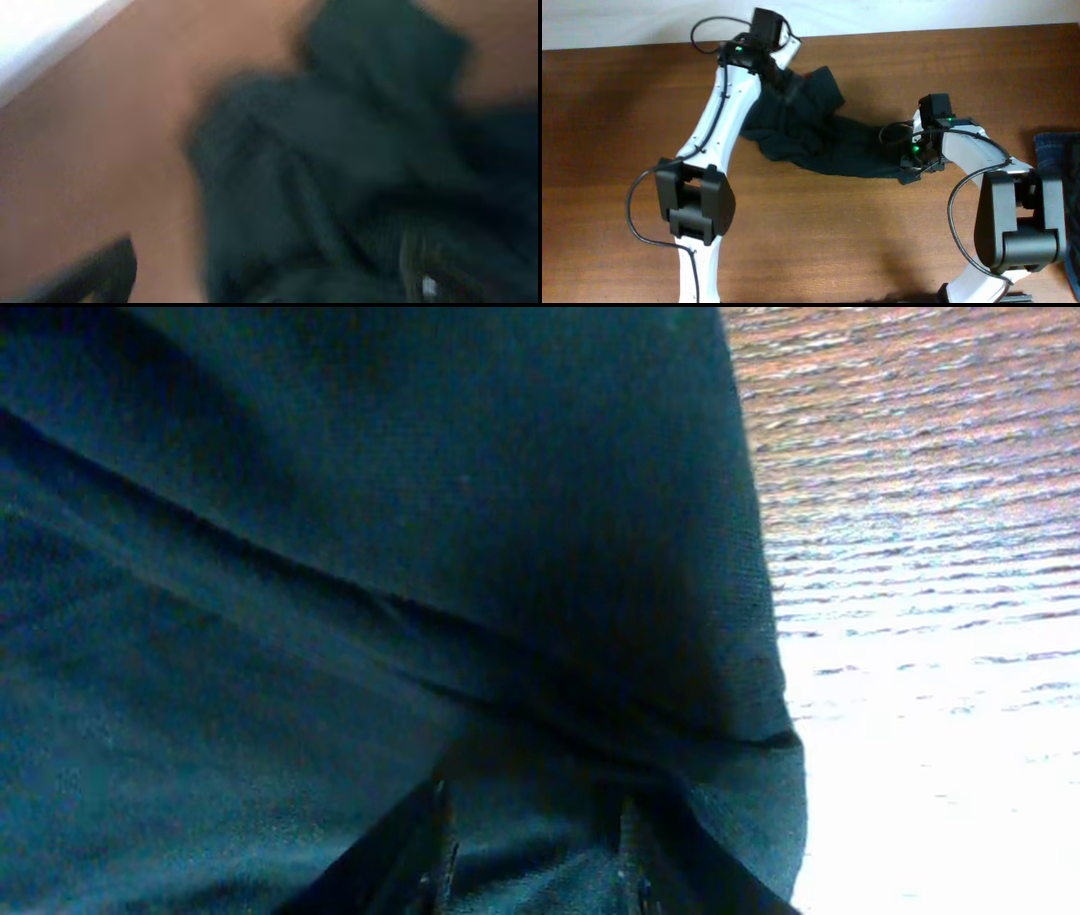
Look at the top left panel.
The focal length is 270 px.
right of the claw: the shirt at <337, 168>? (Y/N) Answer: Y
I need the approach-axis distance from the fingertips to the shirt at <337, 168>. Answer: 13.0 cm
